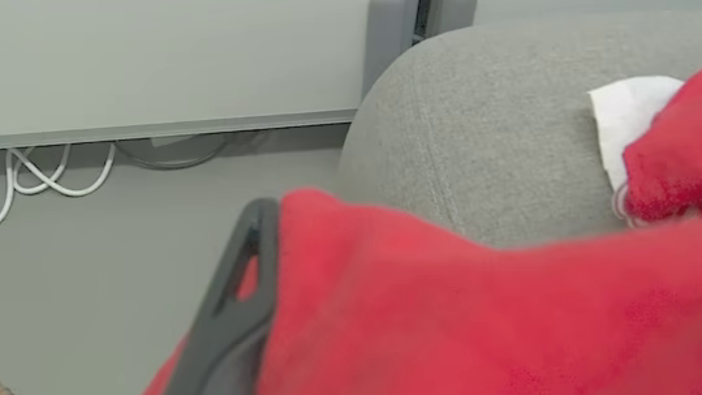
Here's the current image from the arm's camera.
farther of the surface at (110, 321) and the surface at (649, 67): The surface at (110, 321)
farther from lens, the surface at (70, 69) or the surface at (530, 64): The surface at (70, 69)
range to the surface at (448, 134): 36 cm
depth of the surface at (461, 5): 71 cm
the surface at (495, 16) camera range: 74 cm
spatial distance the surface at (461, 5) to the surface at (495, 16): 5 cm
dist the surface at (649, 67) to the surface at (70, 69): 57 cm
